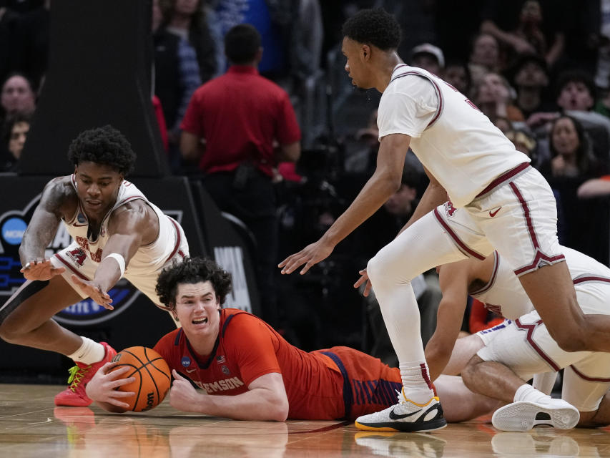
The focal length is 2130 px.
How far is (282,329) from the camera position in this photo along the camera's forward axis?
57.5 feet

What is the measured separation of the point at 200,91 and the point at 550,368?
7.51 m

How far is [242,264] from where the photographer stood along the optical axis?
16562 mm

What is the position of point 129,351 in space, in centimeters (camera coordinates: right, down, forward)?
(-89, 62, 1078)

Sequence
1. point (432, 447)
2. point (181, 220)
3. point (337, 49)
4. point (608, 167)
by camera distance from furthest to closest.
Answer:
point (337, 49), point (608, 167), point (181, 220), point (432, 447)

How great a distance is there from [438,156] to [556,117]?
31.6ft

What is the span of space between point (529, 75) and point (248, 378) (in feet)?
38.0

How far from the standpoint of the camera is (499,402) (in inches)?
457

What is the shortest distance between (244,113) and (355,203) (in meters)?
7.64

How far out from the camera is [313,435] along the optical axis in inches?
384

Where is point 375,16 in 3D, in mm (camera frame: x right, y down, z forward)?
(335, -1017, 10196)

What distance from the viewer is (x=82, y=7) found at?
1544 centimetres

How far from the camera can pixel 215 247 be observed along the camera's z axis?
51.2 ft

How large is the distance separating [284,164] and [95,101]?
4164 mm

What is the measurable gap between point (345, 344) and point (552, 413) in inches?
332

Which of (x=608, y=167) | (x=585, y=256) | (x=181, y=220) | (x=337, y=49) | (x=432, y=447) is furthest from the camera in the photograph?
(x=337, y=49)

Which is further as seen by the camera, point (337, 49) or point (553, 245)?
point (337, 49)

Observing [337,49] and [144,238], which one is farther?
[337,49]

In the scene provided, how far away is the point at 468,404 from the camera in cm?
1128

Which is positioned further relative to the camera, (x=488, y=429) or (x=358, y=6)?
(x=358, y=6)

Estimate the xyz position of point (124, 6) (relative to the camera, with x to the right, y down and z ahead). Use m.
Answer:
(-1.31, -1.61, 15.39)

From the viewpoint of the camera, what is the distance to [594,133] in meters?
19.3

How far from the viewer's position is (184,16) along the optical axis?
20374 millimetres
